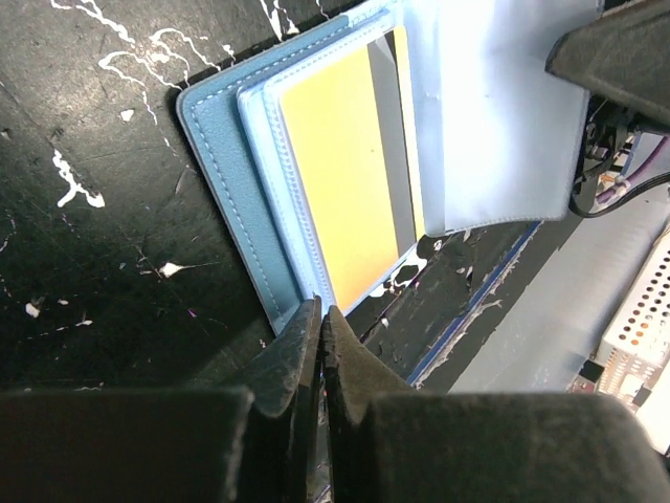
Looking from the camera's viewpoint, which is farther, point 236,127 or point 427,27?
point 427,27

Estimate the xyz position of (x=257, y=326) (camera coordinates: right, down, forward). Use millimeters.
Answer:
(-27, 26, 158)

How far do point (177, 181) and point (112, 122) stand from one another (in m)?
0.02

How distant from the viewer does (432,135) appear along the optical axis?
16.8 centimetres

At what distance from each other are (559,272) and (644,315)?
0.37m

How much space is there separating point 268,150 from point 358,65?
0.129ft

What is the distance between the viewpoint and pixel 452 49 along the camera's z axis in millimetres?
151

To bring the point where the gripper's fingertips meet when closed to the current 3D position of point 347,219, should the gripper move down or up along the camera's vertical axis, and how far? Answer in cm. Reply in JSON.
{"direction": "up", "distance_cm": 3.0}

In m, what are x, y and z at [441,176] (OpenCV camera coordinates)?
(0.041, -0.029, 0.177)

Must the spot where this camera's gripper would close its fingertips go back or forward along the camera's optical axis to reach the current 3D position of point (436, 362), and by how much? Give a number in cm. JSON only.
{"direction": "forward", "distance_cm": 13.0}

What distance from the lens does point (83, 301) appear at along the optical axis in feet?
0.36

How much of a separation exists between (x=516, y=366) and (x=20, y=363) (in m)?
0.40

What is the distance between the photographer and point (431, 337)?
0.27m

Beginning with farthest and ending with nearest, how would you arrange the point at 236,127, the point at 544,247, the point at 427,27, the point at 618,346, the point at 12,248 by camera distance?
the point at 618,346
the point at 544,247
the point at 427,27
the point at 236,127
the point at 12,248

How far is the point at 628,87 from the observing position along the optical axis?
14.3 centimetres

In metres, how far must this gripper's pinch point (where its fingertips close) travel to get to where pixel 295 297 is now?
0.01

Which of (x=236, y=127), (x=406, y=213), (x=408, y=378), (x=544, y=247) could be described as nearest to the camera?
(x=236, y=127)

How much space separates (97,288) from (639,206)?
611 mm

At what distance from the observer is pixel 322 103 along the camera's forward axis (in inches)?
5.09

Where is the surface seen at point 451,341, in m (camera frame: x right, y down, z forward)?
(0.073, 0.056, 0.285)

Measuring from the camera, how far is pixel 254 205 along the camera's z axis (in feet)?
0.43

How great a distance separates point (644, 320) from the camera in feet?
2.16

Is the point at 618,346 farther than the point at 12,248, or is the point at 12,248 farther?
the point at 618,346

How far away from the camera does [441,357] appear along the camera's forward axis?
11.16 inches

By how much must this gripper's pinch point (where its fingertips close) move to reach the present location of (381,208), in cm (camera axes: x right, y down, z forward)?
(2.2, -3.5, 1.6)

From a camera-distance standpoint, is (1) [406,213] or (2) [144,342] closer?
(2) [144,342]

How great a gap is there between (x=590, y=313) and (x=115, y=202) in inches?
23.88
